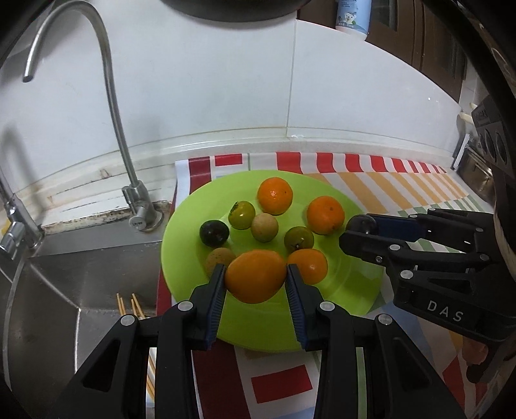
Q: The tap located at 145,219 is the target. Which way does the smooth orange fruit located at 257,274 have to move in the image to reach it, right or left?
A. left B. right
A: A. left
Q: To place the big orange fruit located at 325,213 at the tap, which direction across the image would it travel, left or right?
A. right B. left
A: B. left
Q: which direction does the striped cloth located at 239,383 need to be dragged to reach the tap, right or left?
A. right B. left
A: B. left
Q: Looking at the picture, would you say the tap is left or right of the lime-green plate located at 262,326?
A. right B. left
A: B. left
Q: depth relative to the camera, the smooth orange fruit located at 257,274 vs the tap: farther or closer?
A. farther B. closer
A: B. closer
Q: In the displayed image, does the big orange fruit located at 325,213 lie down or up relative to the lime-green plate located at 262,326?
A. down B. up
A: B. up
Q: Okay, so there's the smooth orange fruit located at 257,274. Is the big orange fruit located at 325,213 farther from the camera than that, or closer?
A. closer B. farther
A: B. farther
